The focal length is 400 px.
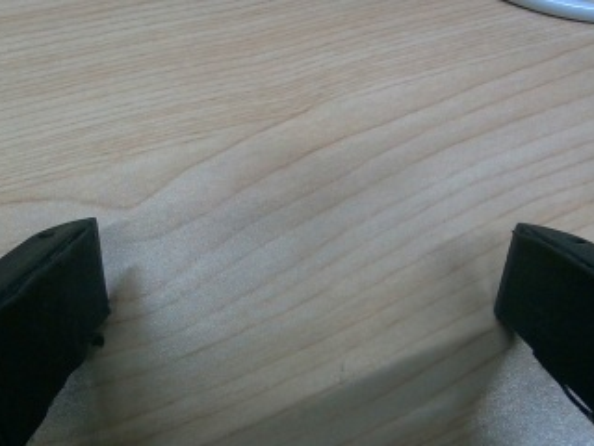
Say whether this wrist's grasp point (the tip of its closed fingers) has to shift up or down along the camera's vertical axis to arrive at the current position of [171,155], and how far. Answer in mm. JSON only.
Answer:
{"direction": "up", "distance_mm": 27}

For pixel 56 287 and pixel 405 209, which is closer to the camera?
pixel 56 287

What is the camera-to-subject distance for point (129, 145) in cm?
11.6

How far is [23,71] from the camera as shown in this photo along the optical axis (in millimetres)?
121

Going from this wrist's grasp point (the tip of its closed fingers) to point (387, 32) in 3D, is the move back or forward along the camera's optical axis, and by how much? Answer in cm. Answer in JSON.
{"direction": "forward", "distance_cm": 2.9}

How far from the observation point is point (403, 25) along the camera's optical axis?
5.70 inches

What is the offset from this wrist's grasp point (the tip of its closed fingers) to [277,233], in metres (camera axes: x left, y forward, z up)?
(0.006, -0.003, 0.004)

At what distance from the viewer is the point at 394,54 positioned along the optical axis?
0.138m

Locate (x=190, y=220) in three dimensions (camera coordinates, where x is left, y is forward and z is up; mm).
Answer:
(30, 109, 1)

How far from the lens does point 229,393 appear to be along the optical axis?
93 millimetres

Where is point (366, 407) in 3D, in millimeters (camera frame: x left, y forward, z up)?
(-16, 95, -43)

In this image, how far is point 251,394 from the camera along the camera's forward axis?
0.094 meters

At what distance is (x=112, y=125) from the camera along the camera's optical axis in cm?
11.8

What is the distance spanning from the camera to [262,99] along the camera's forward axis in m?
0.127

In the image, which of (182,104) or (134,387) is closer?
(134,387)

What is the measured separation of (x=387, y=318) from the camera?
0.104 metres

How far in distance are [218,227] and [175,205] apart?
0.55 inches

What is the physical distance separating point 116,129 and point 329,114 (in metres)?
0.066

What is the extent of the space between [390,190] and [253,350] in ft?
0.193

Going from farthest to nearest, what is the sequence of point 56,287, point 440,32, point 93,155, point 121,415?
point 440,32
point 93,155
point 121,415
point 56,287

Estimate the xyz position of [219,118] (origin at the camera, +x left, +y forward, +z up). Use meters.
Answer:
(0.024, 0.123, 0.033)

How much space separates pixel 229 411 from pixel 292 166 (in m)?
0.068

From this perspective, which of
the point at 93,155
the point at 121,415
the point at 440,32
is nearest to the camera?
the point at 121,415

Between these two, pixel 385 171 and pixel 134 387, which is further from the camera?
pixel 385 171

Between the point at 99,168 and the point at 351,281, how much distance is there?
0.257 ft

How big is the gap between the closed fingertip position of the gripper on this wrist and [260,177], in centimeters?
2.3

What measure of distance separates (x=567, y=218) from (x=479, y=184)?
25 mm
